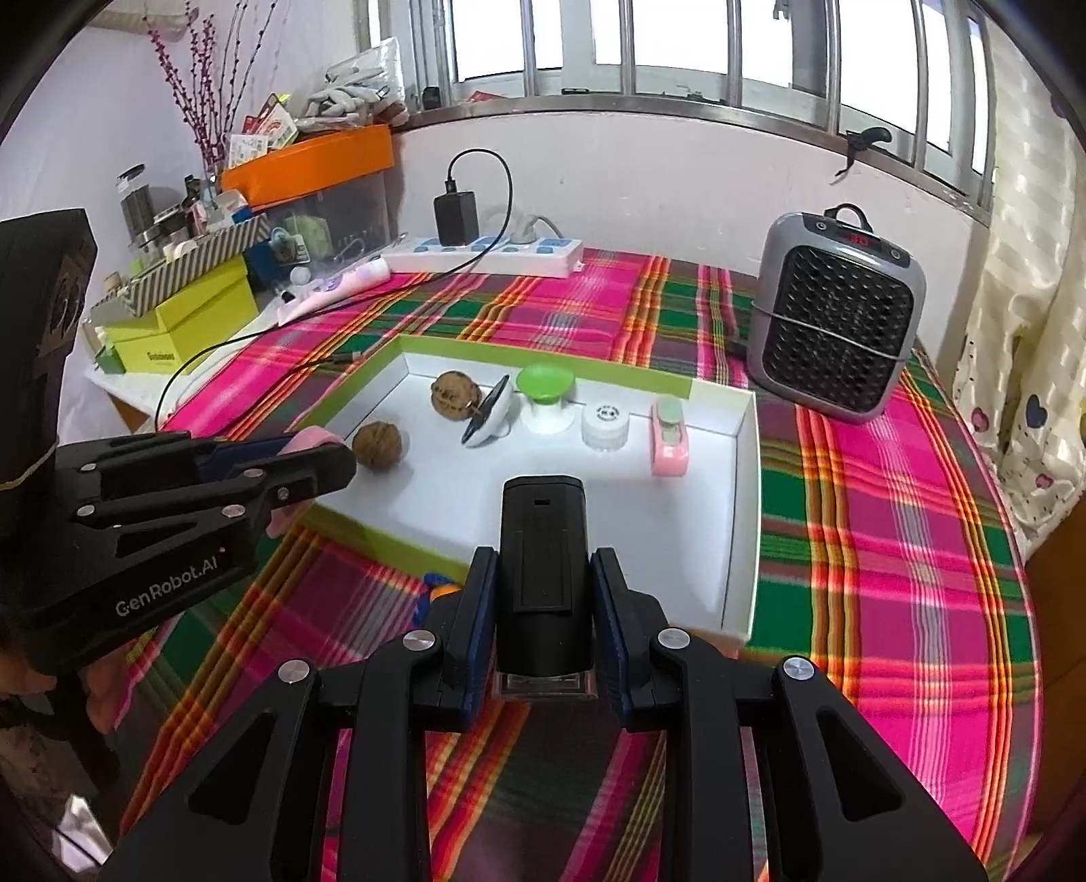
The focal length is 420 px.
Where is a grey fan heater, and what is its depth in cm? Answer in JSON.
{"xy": [839, 298], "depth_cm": 19.4}
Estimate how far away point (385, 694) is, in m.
0.061
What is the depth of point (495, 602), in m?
0.103
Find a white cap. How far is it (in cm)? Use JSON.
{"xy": [605, 420], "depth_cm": 22.4}
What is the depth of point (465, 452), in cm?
23.8
